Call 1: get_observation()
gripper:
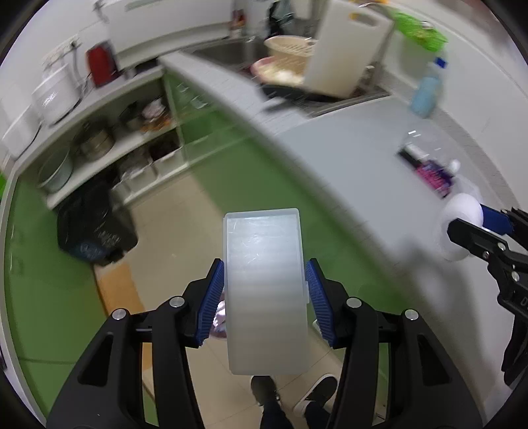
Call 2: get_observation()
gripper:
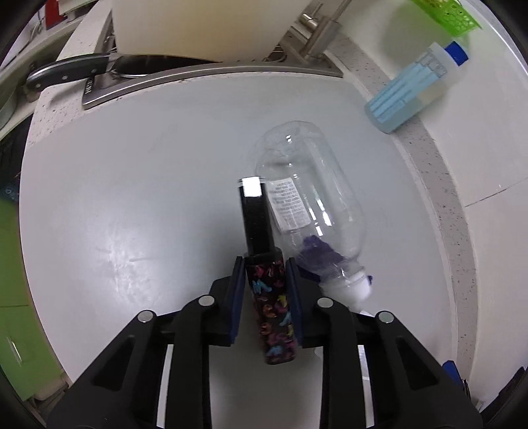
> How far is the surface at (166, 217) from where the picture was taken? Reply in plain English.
I'd estimate 13.6 cm.
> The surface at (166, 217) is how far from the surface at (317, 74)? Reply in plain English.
Approximately 30.4 cm.
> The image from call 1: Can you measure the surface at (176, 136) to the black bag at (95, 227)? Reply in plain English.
Approximately 81.5 cm.
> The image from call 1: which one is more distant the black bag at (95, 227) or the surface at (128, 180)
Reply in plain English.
The surface at (128, 180) is further away.
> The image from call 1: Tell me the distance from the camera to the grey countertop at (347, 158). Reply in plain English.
Roughly 28.2 cm from the viewpoint.
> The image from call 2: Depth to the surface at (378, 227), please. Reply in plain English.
20.4 cm or so.
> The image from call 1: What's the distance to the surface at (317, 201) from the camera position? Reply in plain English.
Approximately 29.6 cm.
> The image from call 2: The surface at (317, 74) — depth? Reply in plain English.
The depth is 26.2 cm.
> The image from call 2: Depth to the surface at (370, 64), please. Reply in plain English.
Approximately 26.7 cm.
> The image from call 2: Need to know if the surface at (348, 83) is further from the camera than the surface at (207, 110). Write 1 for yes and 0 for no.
1
